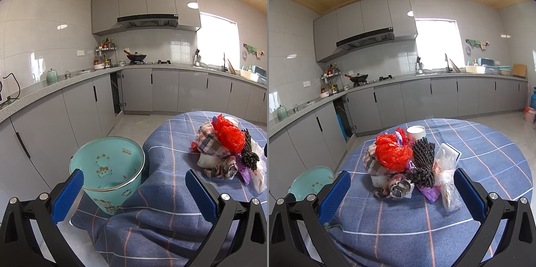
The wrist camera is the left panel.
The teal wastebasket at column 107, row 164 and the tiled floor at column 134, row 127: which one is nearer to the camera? teal wastebasket
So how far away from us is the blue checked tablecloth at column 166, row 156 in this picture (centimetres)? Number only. 29.8
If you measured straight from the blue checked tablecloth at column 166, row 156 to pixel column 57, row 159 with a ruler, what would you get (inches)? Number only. 27.1
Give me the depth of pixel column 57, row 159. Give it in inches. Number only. 26.9
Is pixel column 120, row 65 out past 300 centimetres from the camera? no
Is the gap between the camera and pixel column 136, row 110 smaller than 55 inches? no
